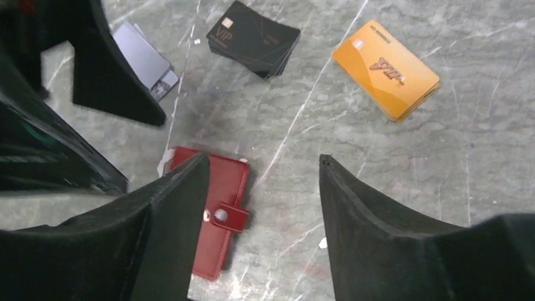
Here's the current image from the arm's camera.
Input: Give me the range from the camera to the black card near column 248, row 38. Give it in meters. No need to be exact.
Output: roughly 0.34 m
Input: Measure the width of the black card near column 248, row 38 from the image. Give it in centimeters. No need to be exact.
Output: roughly 5 cm
